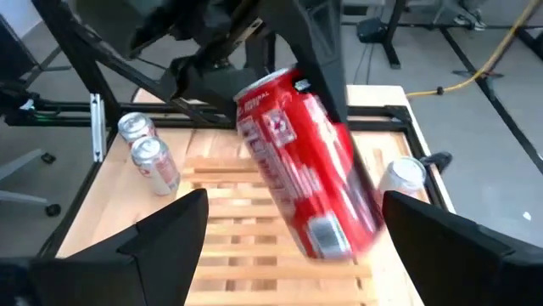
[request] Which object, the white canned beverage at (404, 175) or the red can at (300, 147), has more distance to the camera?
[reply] That would be the white canned beverage.
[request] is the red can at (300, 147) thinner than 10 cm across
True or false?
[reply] true
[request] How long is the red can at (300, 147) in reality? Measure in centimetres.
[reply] 12 cm.
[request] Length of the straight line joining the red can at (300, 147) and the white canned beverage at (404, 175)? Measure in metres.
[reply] ~0.38 m
